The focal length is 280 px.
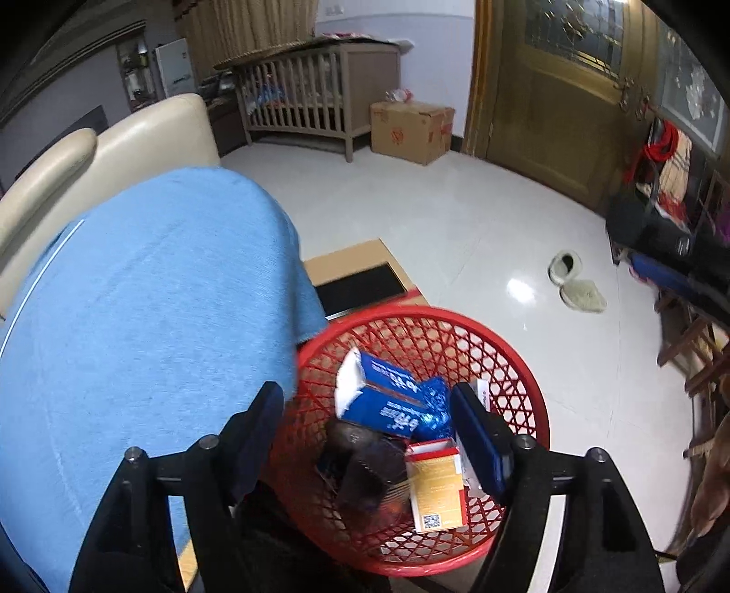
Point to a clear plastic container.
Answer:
(365, 475)

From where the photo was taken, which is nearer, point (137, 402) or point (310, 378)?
point (137, 402)

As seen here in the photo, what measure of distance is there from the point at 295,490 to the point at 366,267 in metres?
0.378

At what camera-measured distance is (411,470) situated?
0.212m

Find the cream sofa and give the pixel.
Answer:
[151, 132]

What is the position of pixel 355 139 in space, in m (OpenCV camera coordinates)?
(-0.064, -1.304, 1.829)

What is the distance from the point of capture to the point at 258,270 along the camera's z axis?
0.809ft

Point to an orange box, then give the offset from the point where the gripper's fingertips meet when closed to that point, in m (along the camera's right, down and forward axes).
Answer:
(435, 491), offset (0.062, 0.119, 0.071)

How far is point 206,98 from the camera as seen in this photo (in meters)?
2.349

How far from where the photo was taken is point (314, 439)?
0.833 feet

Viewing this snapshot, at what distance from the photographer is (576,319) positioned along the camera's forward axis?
0.924 metres

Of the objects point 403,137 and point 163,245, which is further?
point 403,137

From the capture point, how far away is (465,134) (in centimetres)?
170.9

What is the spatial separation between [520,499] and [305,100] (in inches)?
84.90

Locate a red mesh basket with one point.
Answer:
(515, 365)

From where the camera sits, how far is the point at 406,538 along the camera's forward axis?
0.197m

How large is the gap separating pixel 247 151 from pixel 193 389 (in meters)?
2.597

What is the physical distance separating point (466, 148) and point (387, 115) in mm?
684

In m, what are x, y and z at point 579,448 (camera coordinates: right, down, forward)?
(0.694, 0.438, 0.626)

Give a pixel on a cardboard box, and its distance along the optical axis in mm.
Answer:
(357, 266), 488 mm

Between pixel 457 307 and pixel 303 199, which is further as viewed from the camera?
pixel 303 199

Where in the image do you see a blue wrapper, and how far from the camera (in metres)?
(434, 402), 0.288 metres

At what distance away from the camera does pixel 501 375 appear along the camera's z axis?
266 millimetres
